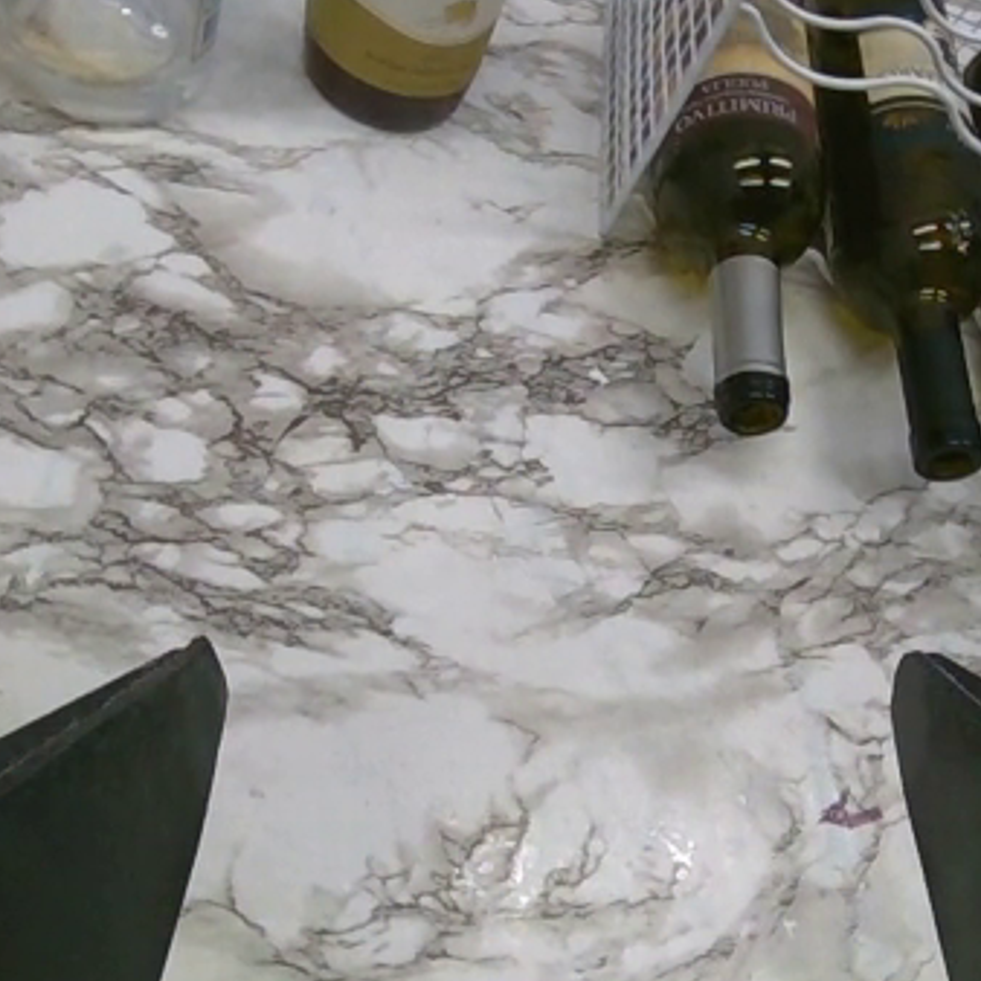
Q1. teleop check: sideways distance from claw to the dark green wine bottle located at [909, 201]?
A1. right by 14 cm

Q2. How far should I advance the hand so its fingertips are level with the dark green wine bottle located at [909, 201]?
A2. 35 cm

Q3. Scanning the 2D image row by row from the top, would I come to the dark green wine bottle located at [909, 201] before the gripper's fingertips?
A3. yes

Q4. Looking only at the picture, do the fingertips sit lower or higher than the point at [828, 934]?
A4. higher

